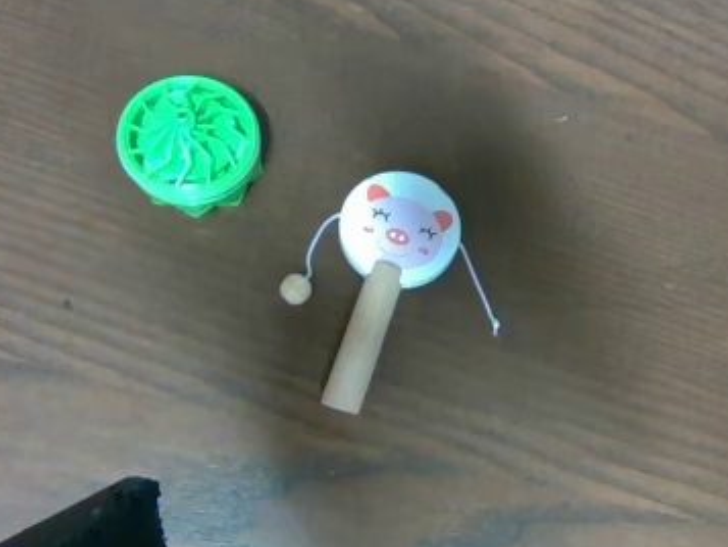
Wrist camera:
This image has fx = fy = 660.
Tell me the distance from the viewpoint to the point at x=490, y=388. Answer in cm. That's 26.7 cm.
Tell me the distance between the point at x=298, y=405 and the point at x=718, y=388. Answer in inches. Just about 7.1 in.
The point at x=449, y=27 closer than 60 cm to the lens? yes
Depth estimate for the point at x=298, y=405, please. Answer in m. Roughly 0.262 m.
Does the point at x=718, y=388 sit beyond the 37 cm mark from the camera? no
